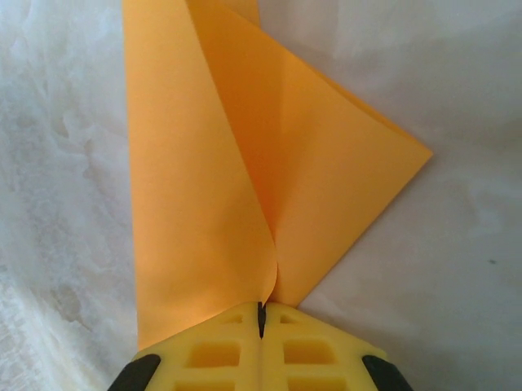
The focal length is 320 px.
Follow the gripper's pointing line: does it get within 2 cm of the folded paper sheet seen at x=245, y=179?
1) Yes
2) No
2
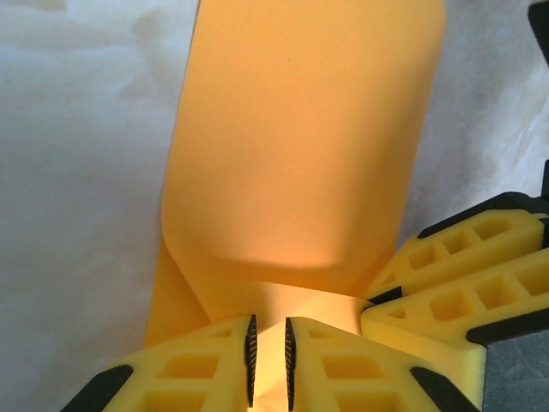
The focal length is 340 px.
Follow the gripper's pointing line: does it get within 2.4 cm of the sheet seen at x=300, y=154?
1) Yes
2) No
2
